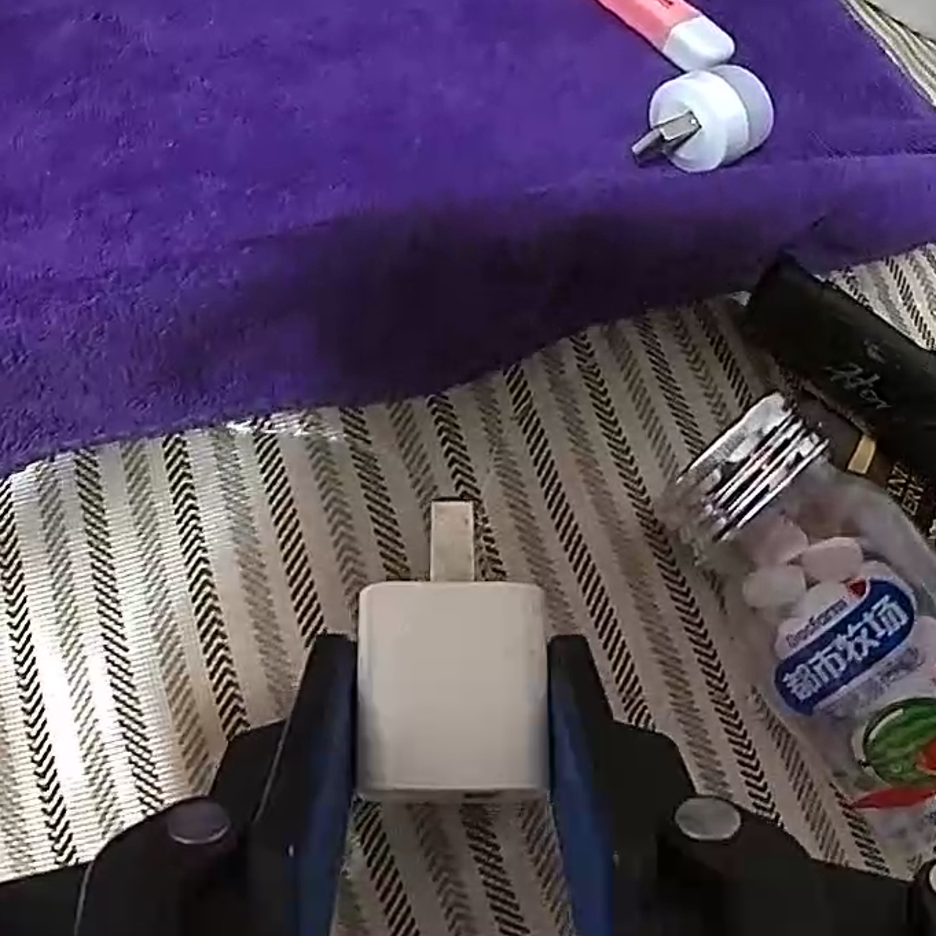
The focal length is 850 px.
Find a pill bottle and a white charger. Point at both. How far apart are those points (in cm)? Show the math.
Pill bottle: pixel (874, 649), depth ≈ 12.3 cm
White charger: pixel (455, 686), depth ≈ 10.7 cm
Offset in the image plane ≈ 6.9 cm
Depth offset = 12.3 − 10.7 = 1.6 cm
Total distance = √(offset in the image plane² + depth offset²) = √(6.9² + 1.6²) = 7.1 cm
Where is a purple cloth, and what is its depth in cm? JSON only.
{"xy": [226, 135], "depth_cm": 16.8}
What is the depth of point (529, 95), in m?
0.19
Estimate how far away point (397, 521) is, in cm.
14.1
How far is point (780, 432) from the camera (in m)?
0.13
